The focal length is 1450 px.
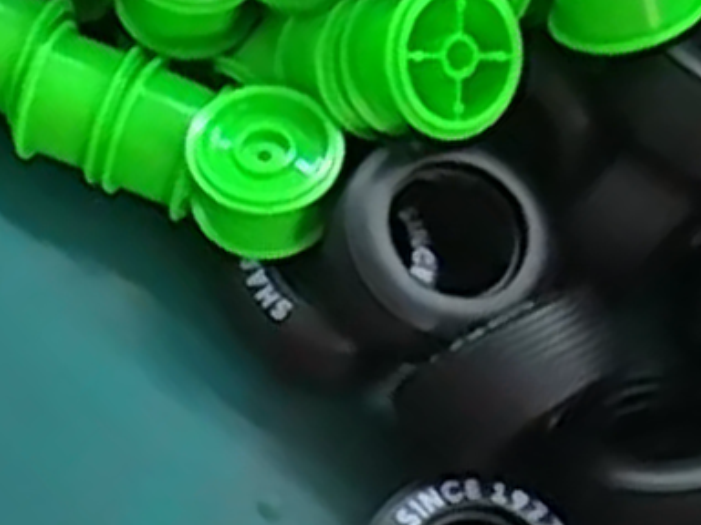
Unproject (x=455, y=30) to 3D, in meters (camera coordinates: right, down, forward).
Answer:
(0.022, -0.048, 0.306)

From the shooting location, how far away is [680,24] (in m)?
0.31

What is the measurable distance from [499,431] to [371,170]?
62 mm

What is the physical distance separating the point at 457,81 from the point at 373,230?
3.6cm

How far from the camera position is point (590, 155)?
331mm

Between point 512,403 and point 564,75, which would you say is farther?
point 564,75

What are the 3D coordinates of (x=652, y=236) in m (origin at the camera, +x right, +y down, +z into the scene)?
(0.064, -0.006, 0.317)

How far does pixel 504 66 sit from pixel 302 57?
0.04m

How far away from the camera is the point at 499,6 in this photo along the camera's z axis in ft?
1.01

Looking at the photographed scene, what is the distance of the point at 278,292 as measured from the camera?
0.32m

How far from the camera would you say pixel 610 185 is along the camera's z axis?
0.32 metres

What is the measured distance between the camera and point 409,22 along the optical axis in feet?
0.98

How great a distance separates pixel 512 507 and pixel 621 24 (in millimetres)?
104

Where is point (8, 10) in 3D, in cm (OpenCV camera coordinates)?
(-8.0, -5.9, 33.7)

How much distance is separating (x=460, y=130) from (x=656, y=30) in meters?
0.05

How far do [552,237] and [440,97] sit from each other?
42mm

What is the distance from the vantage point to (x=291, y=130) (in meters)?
0.32

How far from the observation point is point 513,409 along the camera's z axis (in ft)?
0.97

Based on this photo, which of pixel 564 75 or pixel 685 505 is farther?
pixel 564 75

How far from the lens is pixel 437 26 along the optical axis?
0.999 feet
